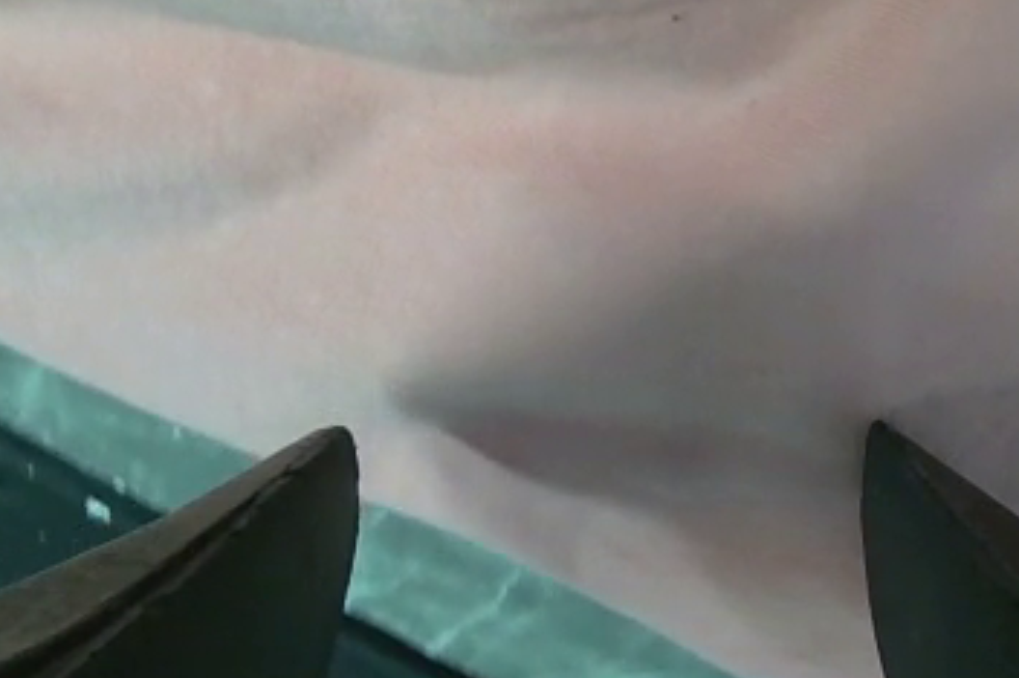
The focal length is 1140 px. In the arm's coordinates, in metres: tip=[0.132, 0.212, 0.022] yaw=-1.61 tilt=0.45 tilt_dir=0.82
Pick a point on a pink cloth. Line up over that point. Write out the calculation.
Pink cloth: pixel (606, 62)
Spot straight below the gripper: (639, 400)
Offset right in the picture ≈ -0.004 m
Offset up in the picture ≈ 0.048 m
Picture right, in the arm's axes = (cos(yaw), sin(yaw)) = (cos(-1.61), sin(-1.61)) = (-0.039, -0.999)
Picture up, in the arm's axes = (-sin(yaw), cos(yaw)) = (0.999, -0.039)
Move = offset right × picture right + offset up × picture up = -0.004 × (-0.039, -0.999) + 0.048 × (0.999, -0.039) = (0.048, 0.002) m
Target = tip + move = (0.132, 0.212) + (0.048, 0.002) = (0.180, 0.214) m
Length of the move = √(0.048² + 0.002²) = 0.048 m
Lined up before the move (within 0.02 m)? 0.048 ≥ 0.02, so no
